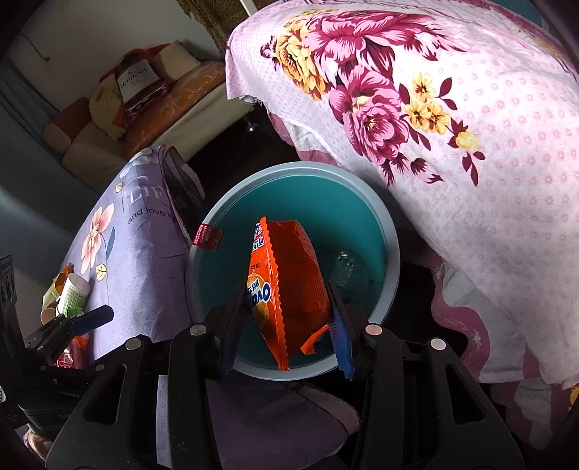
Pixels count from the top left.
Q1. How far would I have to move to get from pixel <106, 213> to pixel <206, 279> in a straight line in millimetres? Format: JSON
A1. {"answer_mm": 292}

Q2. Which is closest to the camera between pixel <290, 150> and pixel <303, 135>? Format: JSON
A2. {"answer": "pixel <303, 135>"}

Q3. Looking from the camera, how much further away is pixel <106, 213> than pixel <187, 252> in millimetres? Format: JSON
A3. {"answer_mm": 59}

